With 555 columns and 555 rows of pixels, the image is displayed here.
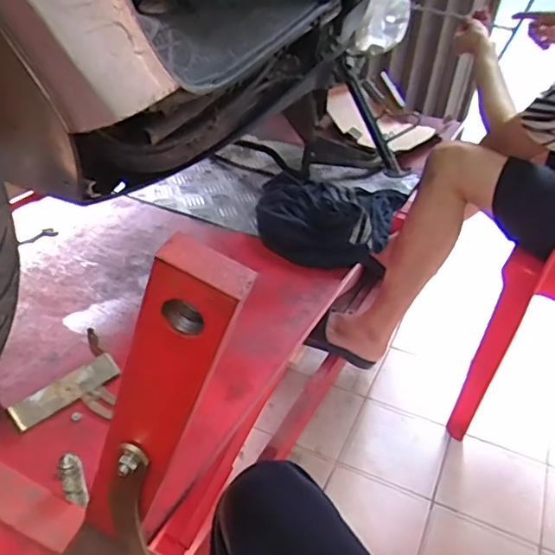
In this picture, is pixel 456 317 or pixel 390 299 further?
pixel 456 317

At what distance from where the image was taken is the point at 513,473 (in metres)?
1.225

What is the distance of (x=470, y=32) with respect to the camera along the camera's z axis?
4.118 ft

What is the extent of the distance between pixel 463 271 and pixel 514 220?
0.471 meters

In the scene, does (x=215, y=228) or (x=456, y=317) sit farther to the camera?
(x=456, y=317)

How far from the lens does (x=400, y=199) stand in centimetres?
106.9

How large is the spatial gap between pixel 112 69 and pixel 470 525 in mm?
1041

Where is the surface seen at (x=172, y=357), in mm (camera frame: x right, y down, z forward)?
(-50, 38, 274)

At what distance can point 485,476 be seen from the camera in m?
1.209

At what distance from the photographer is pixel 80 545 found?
1.301ft

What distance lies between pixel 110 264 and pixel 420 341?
36.71 inches

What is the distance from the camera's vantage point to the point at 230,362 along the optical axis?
72.2cm

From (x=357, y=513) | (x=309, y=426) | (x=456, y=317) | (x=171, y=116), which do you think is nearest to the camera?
(x=171, y=116)

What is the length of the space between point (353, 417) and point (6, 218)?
1.000 meters

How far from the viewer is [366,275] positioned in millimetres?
1703

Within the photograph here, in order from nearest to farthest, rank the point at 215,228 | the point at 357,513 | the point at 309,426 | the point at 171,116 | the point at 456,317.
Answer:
the point at 171,116
the point at 215,228
the point at 357,513
the point at 309,426
the point at 456,317

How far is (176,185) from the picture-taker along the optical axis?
114.0 centimetres

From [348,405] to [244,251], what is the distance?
0.582 meters

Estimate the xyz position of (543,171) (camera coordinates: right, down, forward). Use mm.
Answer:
(520, -207, 1123)

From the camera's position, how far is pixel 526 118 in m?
1.016

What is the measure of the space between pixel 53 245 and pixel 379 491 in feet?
2.566

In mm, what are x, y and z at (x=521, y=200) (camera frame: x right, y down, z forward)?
(464, -147, 1091)

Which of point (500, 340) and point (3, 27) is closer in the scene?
point (3, 27)
